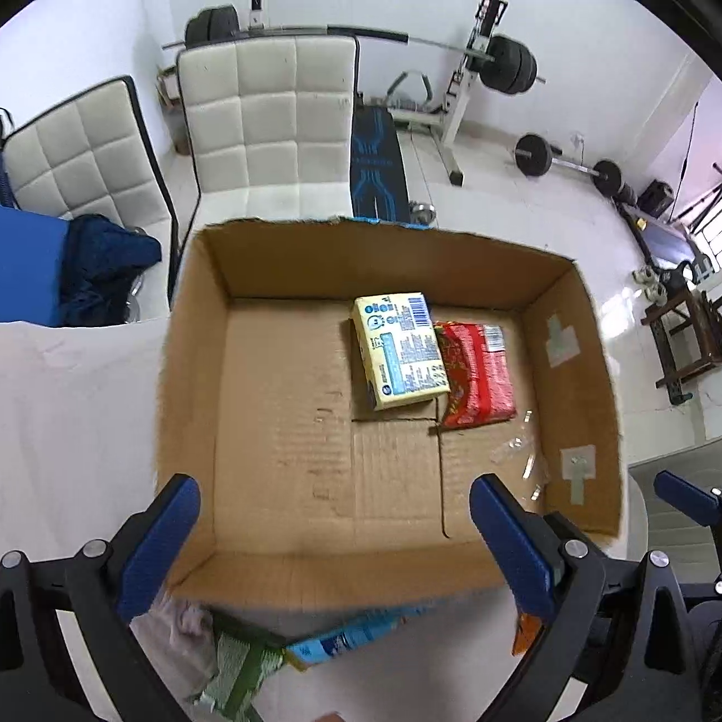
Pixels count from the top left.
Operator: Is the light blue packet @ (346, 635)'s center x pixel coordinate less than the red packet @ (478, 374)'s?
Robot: yes
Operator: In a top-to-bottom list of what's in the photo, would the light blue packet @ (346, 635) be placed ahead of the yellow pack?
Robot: no
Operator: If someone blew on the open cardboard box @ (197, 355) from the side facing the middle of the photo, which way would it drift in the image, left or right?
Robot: left
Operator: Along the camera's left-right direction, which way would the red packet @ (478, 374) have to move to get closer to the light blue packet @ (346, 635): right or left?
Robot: left
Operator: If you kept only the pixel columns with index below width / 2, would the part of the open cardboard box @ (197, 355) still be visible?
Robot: yes
